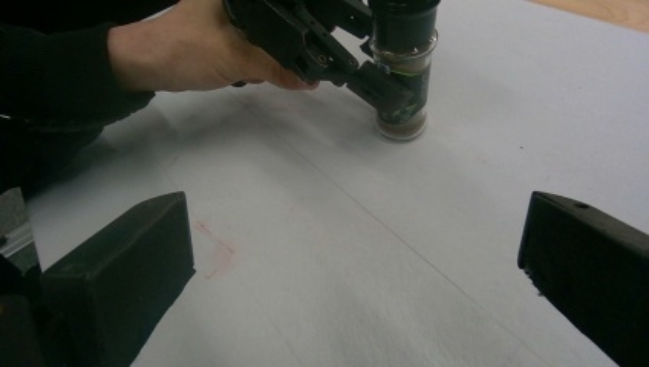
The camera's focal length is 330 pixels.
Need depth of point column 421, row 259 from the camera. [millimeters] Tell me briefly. Somewhere near 202 millimetres.
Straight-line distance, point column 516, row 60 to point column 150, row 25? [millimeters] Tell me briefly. ~295 millimetres
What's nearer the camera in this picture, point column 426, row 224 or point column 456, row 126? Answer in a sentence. Point column 426, row 224 is closer to the camera.
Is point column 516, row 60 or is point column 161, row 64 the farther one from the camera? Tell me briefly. Looks like point column 516, row 60.
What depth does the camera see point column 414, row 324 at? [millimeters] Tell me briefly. 181 millimetres from the camera.
